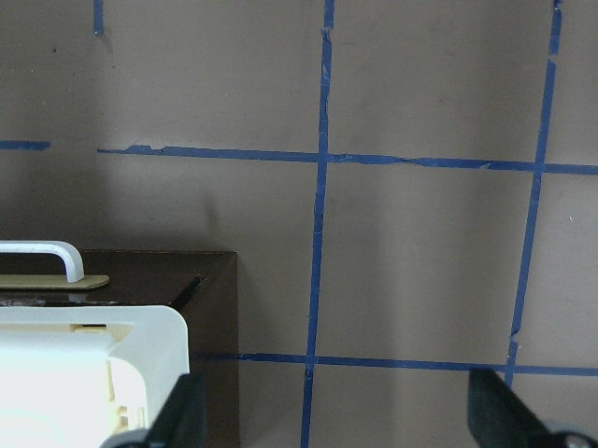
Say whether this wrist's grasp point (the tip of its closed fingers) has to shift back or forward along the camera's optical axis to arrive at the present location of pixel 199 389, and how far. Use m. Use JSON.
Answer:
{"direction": "back", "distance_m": 0.024}

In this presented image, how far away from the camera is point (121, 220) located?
490mm

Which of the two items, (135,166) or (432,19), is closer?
(432,19)

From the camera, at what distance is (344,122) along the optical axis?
1.536ft

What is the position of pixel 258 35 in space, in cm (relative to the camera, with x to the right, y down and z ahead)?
(-4.9, -19.6, 45.4)

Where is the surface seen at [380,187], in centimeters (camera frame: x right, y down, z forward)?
(8.4, -3.8, 48.0)

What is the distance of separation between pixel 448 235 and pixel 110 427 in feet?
1.252

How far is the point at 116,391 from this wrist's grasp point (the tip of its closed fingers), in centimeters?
13.1

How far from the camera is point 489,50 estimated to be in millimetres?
453

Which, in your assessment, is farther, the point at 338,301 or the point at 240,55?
the point at 338,301

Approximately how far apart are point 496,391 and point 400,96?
1.265 ft

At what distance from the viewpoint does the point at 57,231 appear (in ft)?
1.615

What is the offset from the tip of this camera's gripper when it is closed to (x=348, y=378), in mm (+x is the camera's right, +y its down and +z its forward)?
(42, 130, 360)

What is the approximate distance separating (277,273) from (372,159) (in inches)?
6.62

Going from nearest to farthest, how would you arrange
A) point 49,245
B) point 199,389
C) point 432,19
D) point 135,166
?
point 199,389 → point 49,245 → point 432,19 → point 135,166

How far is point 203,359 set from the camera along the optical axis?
35.1 centimetres

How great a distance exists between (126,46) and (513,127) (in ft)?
1.389

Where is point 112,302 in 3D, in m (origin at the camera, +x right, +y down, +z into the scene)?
(-0.143, 0.061, 0.322)

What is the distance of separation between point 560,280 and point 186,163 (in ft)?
1.461

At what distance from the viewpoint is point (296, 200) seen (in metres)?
0.483

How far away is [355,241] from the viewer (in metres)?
0.491

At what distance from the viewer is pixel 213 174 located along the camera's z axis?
1.574ft

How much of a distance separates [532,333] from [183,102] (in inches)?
18.84

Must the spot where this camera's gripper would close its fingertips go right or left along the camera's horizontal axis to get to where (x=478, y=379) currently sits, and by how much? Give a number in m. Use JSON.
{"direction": "right", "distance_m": 0.045}

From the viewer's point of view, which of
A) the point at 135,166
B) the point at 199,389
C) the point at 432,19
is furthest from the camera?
the point at 135,166

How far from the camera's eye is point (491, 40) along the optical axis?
452 mm

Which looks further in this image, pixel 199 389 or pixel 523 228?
pixel 523 228
